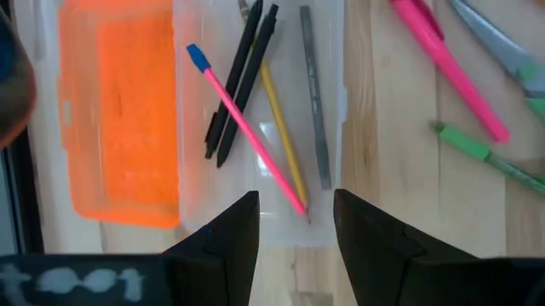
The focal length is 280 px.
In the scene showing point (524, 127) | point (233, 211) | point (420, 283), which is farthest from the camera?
point (524, 127)

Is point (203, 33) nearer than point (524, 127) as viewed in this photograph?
No

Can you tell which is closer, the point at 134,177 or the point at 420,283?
the point at 420,283

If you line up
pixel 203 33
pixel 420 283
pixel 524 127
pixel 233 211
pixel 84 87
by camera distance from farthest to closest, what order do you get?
pixel 84 87, pixel 203 33, pixel 524 127, pixel 233 211, pixel 420 283

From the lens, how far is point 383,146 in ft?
0.73

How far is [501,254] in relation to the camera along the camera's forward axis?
0.675 feet

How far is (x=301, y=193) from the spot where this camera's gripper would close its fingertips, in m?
0.13

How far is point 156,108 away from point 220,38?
0.312ft

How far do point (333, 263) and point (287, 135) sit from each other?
0.12m

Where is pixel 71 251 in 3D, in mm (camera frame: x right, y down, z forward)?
(-247, 116, 332)

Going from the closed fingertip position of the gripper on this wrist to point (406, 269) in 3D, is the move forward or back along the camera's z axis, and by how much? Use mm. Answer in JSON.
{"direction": "back", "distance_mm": 50}

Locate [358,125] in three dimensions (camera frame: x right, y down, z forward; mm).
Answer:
(69, -25, 226)

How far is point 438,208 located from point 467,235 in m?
0.03

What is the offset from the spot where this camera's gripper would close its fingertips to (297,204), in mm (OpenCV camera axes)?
(9, 22, 125)

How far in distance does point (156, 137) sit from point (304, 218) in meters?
0.17

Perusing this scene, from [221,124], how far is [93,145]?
0.16 meters

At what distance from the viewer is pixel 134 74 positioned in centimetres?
27.9

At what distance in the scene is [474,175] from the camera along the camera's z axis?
206 mm

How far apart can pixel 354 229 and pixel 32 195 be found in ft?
1.35

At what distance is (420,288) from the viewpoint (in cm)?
5.5

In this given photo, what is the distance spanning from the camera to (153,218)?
26.8 cm

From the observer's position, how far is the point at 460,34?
0.658 ft

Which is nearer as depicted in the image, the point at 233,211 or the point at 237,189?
the point at 233,211

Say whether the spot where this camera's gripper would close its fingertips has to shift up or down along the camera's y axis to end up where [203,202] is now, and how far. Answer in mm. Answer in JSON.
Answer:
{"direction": "down", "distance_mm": 24}

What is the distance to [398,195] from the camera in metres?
0.22

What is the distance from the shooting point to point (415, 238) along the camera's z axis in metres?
0.07

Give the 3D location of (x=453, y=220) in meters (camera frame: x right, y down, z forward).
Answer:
(0.139, 0.050, 0.213)
